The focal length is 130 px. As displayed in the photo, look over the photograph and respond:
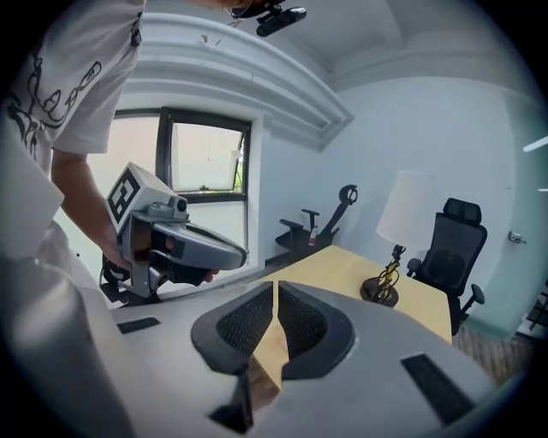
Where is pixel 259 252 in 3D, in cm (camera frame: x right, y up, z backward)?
(-16.2, -38.9, -144.3)

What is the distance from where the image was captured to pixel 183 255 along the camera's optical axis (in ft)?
0.371

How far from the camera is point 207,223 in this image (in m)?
1.321

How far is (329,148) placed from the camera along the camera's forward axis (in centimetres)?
159.5

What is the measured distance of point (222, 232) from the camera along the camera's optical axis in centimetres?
143.8

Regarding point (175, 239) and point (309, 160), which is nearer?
point (175, 239)

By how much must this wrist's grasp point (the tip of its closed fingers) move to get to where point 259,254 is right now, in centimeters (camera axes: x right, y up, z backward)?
(-16.5, -35.6, -133.7)

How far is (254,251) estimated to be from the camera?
4.825 feet

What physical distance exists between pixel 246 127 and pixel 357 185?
1.455 m

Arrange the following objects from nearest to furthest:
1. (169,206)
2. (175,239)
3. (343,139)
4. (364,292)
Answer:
(175,239) → (169,206) → (364,292) → (343,139)

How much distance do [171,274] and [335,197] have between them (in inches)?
71.22

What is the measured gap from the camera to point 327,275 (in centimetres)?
43.5

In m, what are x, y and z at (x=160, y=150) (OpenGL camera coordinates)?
(-1.021, 0.617, -0.866)

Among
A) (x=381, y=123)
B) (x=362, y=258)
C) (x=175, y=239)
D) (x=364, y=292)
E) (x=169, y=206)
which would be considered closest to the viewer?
(x=175, y=239)

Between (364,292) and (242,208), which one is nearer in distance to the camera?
(364,292)

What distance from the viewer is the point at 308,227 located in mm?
1901

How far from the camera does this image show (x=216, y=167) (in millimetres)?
1415

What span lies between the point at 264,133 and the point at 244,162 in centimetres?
39.7

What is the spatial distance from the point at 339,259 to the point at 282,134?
137.8cm

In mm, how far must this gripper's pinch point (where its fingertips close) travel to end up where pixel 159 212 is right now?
141

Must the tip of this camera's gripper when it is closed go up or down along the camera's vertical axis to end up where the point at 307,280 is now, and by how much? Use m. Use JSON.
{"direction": "down", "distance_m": 0.159}

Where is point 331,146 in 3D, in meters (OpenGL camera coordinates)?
(0.787, 0.984, -1.561)

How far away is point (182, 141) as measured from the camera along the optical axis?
107.7 cm

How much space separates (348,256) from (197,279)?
2.060 ft

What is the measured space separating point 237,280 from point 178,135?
1.700 metres

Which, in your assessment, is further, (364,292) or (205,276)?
(364,292)

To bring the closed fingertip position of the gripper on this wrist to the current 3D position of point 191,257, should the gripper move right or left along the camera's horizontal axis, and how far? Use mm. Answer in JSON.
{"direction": "left", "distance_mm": 77}
